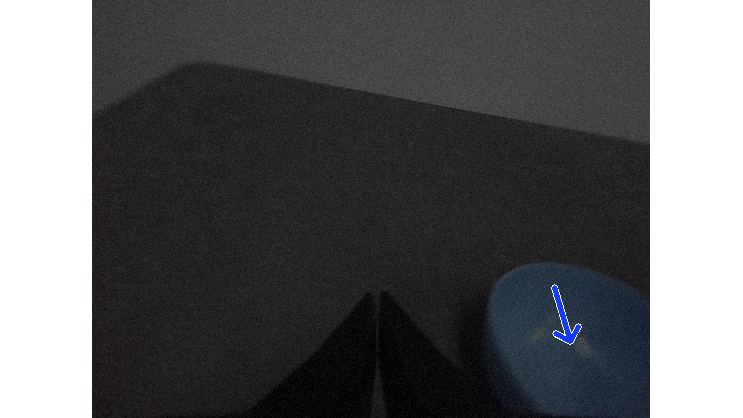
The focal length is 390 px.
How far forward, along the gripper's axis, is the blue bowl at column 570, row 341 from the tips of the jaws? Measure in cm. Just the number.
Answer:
12.4
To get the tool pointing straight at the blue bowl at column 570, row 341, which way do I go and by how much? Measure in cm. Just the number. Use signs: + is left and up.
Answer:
-13.4, -11.4
